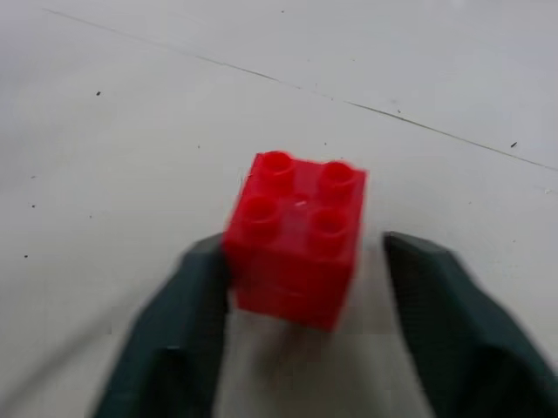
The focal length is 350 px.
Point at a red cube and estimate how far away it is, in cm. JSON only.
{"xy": [291, 237], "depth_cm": 8.2}
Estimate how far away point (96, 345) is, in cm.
10.0
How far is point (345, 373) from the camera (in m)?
0.092
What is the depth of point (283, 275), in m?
0.085
